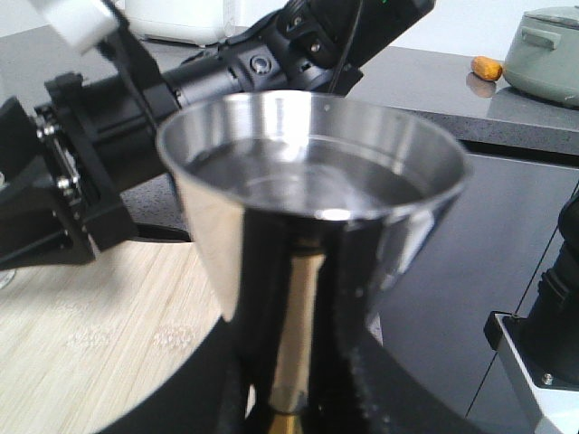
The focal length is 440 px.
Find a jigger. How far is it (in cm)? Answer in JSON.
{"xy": [314, 194], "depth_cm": 11.3}
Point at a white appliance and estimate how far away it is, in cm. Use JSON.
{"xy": [194, 22], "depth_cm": 88.1}
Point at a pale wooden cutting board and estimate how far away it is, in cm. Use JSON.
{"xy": [95, 334], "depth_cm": 22.6}
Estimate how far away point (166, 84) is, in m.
0.242
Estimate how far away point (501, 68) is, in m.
0.982
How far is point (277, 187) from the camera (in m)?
0.112
